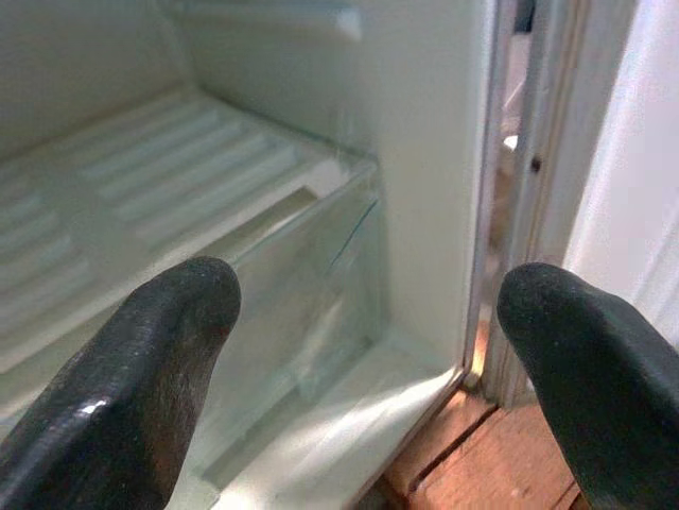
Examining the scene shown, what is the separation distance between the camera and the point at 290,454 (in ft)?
1.328

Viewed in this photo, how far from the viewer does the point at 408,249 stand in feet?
1.235

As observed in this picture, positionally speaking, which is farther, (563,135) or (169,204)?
(169,204)

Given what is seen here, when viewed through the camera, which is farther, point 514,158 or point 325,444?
point 325,444

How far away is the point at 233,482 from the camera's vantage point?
0.394 metres

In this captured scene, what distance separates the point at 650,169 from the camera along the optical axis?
205 millimetres

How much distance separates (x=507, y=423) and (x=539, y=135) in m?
0.333

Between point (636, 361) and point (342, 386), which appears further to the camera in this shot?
point (342, 386)

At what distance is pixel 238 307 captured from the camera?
0.335 ft

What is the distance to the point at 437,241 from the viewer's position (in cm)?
34.4

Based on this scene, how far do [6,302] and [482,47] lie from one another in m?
0.290

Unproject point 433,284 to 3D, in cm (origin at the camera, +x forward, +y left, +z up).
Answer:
(38.5, -8.1, -2.9)

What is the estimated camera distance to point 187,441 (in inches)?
3.07

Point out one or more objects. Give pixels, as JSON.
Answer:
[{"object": "clear bottom drawer", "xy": [308, 288]}]

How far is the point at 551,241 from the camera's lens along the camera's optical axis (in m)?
0.278

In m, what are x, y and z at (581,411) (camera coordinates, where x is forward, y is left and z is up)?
(0.073, -0.041, -0.027)

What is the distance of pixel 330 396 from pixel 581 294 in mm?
395

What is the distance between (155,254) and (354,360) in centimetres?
27.5
